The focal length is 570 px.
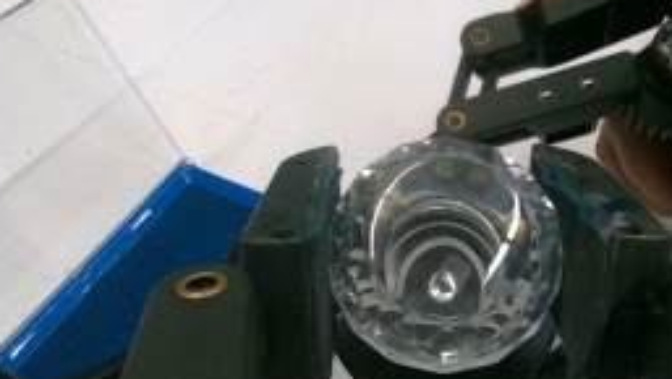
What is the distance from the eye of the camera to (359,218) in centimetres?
9.4

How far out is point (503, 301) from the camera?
8.7cm

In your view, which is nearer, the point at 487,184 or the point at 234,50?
the point at 487,184

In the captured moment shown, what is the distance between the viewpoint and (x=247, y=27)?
365 mm

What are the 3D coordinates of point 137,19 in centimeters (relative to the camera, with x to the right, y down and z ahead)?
(-11.9, -10.2, 37.0)

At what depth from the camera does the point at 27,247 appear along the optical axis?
257 mm

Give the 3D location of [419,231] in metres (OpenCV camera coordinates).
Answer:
(0.014, 0.007, 0.093)

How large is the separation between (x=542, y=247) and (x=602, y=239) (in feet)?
0.041

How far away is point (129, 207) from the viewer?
0.271 m

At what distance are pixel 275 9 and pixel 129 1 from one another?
0.091m

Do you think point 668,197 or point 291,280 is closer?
point 291,280

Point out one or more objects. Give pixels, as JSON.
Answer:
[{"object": "faceted glass knob", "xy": [445, 260]}]

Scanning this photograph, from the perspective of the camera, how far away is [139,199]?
27.4cm

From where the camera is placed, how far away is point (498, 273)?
0.089 meters

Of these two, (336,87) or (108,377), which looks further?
(336,87)

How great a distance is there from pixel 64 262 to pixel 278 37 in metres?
0.181

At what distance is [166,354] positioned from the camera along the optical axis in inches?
2.60

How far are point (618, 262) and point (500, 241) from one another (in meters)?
0.020
